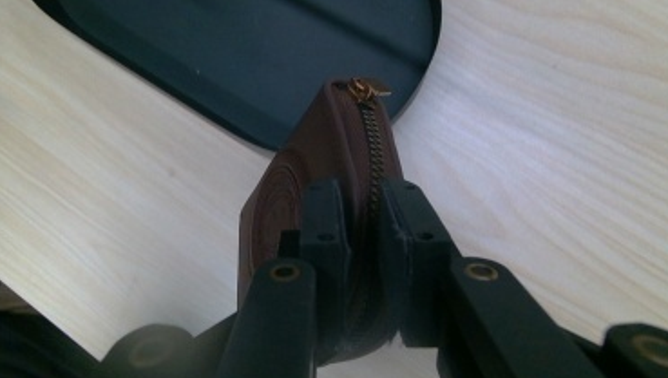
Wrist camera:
In the real scene, the point at (x=556, y=123) and the point at (x=131, y=246) are separated by 29 centimeters, point to point.
In camera coordinates, the point at (x=659, y=362) has a depth of 5 centimeters.
Along the optical axis, the point at (x=556, y=123) is offset behind the point at (x=455, y=297) by 17 centimeters.
